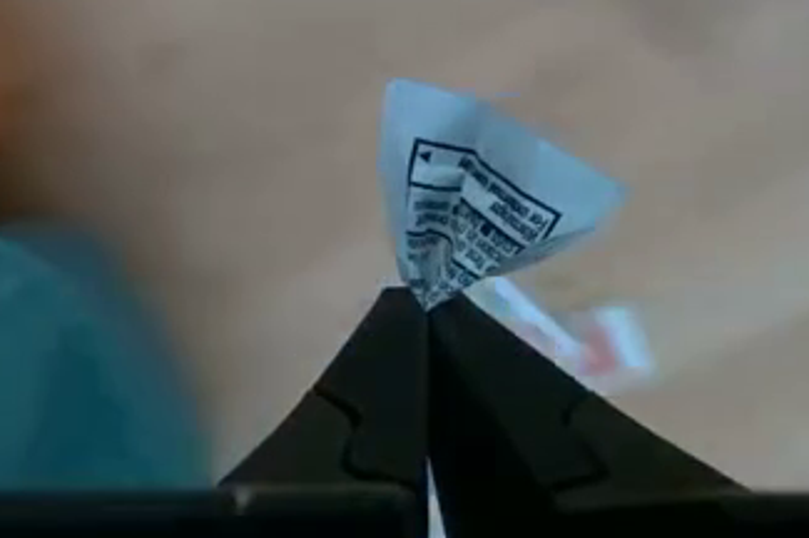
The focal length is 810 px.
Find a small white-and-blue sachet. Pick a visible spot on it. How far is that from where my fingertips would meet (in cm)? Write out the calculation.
Where the fingertips would meet: pixel (417, 316), depth: about 11.0 cm
Small white-and-blue sachet: pixel (481, 198), depth: about 10.3 cm
Forward = object depth - fingertip depth = 10.3 - 11.0 = -0.7 cm
Right of the fingertips: about 0.8 cm
Down from the fingertips: about -1.6 cm
Total distance = sqrt(forward^2 + right^2 + down^2) = sqrt((-0.7)^2 + 0.8^2 + (-1.6)^2) = 1.9 cm
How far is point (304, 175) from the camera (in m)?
0.262
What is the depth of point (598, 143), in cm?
26.6
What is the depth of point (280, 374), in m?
0.275
